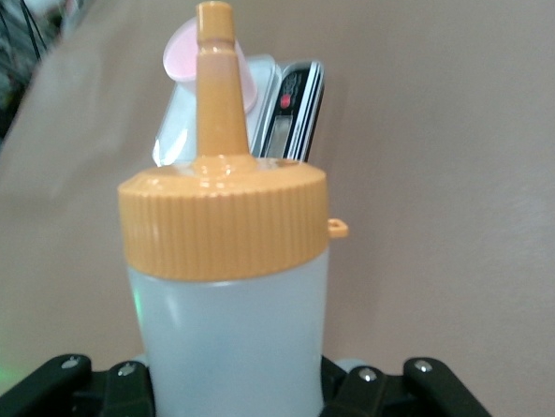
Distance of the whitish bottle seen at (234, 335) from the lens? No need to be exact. 9 cm
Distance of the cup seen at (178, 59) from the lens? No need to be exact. 36 cm
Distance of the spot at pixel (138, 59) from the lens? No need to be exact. 62 cm
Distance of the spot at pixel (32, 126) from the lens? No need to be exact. 69 cm
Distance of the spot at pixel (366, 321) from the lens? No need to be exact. 31 cm
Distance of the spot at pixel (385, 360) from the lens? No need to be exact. 30 cm
